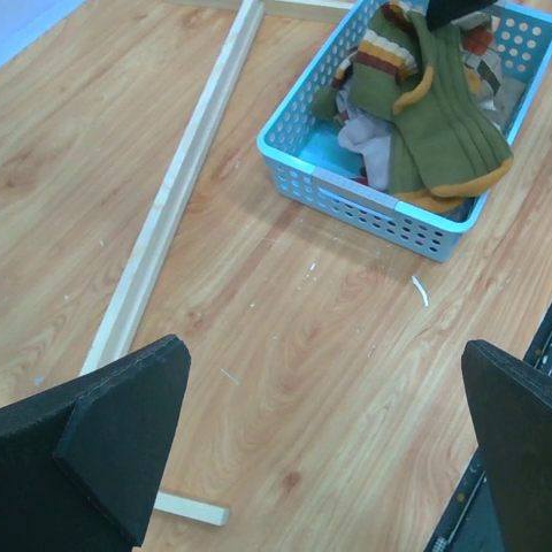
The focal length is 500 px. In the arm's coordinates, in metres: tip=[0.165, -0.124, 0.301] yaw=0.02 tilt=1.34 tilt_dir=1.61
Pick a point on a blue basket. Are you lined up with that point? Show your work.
Blue basket: pixel (313, 167)
Going straight down, the gripper lands at: (336, 462)
Offset right in the picture ≈ -0.021 m
Offset up in the picture ≈ 0.235 m
Picture right, in the arm's axes = (cos(yaw), sin(yaw)) = (cos(0.02), sin(0.02)) = (1.000, 0.020)
Picture up, in the arm's axes = (-sin(yaw), cos(yaw)) = (-0.020, 1.000)
Move = offset right × picture right + offset up × picture up = -0.021 × (1.000, 0.020) + 0.235 × (-0.020, 1.000) = (-0.026, 0.235) m
Goal = tip + move = (0.165, -0.124) + (-0.026, 0.235) = (0.139, 0.111) m
Length of the move = √((-0.026)² + 0.235²) = 0.236 m
Lined up (within 0.02 m)? 0.236 ≥ 0.02, so no
